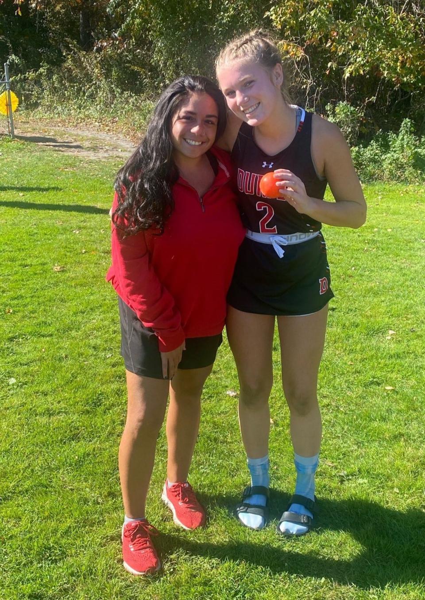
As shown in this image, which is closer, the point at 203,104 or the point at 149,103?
the point at 203,104

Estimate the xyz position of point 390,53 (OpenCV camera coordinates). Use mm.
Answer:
(3473, -4827, 10453)

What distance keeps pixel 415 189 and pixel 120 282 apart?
10021 millimetres

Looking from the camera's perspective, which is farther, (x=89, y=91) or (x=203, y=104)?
(x=89, y=91)

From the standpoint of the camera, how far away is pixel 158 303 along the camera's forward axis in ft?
6.96

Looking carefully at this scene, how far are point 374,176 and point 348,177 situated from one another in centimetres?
1011

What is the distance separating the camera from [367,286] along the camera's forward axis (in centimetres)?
597

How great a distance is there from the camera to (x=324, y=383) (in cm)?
408

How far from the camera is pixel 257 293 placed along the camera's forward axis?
94.3 inches

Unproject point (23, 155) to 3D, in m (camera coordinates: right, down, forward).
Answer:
(-4.75, -3.63, 13.45)

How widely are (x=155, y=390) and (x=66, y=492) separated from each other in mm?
1063

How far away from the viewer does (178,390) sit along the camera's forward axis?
255 centimetres

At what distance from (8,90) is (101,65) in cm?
613

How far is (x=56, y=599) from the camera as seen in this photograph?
2314 mm

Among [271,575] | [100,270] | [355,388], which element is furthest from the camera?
[100,270]

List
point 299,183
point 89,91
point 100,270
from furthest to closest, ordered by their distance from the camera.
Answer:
point 89,91 → point 100,270 → point 299,183

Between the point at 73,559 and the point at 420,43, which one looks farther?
the point at 420,43

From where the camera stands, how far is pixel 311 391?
2.54 meters

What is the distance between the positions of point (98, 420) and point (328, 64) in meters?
11.1

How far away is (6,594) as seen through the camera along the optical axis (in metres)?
2.32

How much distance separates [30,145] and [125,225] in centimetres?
1416

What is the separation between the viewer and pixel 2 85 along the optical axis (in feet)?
73.3

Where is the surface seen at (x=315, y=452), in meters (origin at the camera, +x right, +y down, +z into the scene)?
(0.52, 0.77, 2.71)
